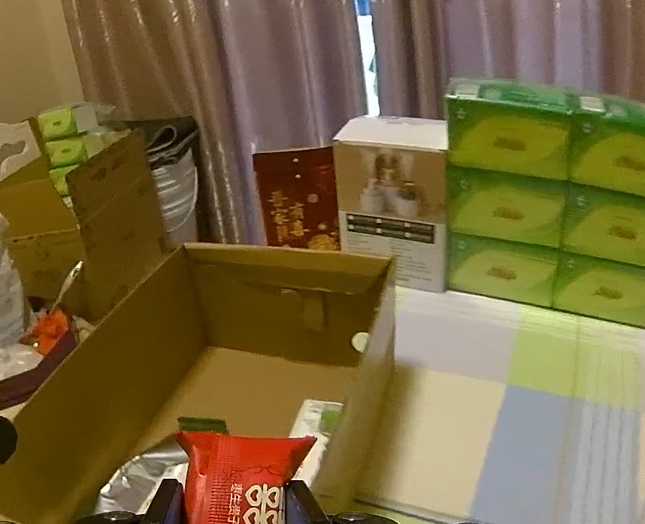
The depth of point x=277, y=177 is 64.3 centimetres.
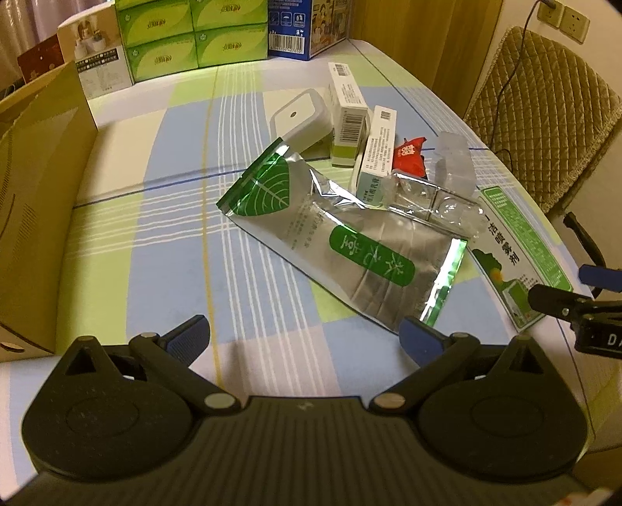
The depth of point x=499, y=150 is 68.4 centimetres.
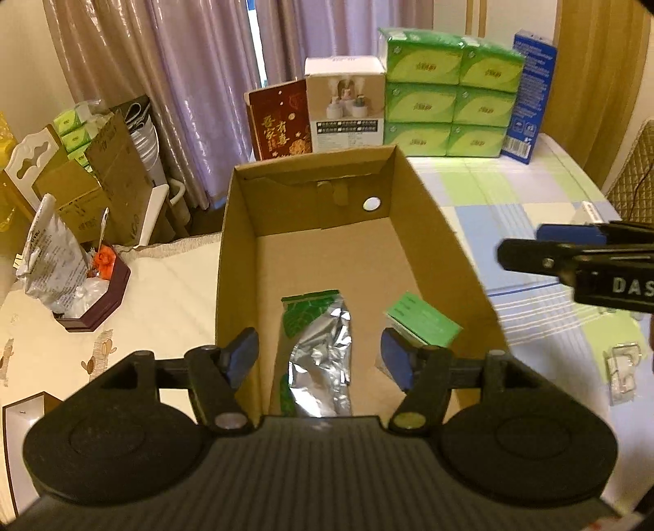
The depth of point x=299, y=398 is 26.3 centimetres.
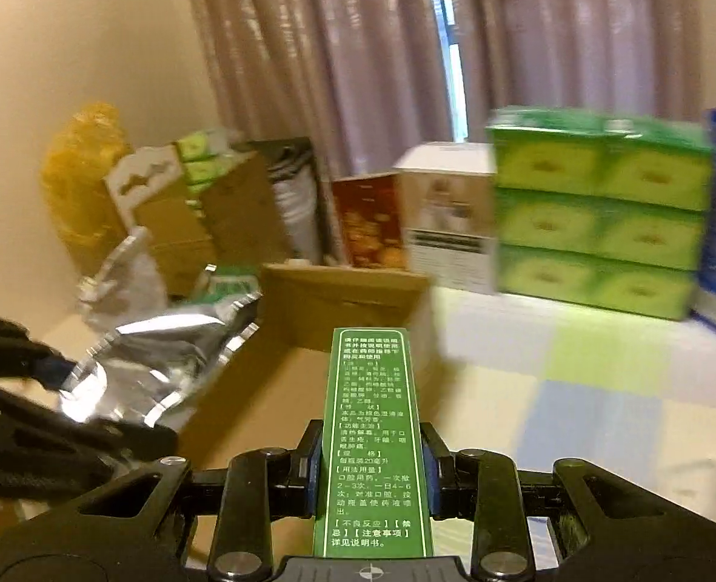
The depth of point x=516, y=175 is 50.8 centimetres.
